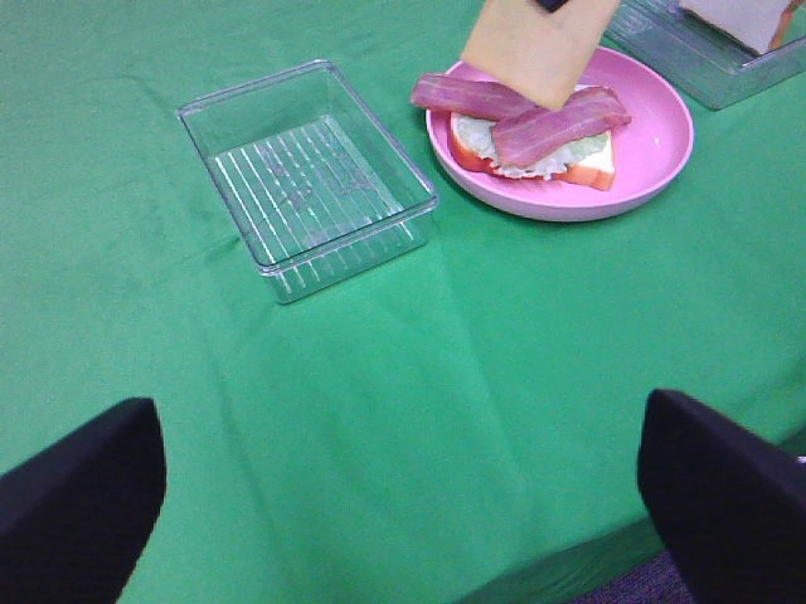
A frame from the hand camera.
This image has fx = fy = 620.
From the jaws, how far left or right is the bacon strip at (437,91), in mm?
Right: 37 mm
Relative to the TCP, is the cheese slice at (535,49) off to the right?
Yes
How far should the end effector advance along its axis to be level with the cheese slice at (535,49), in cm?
33.9 cm
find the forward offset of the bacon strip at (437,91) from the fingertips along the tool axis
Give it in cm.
43.3 cm
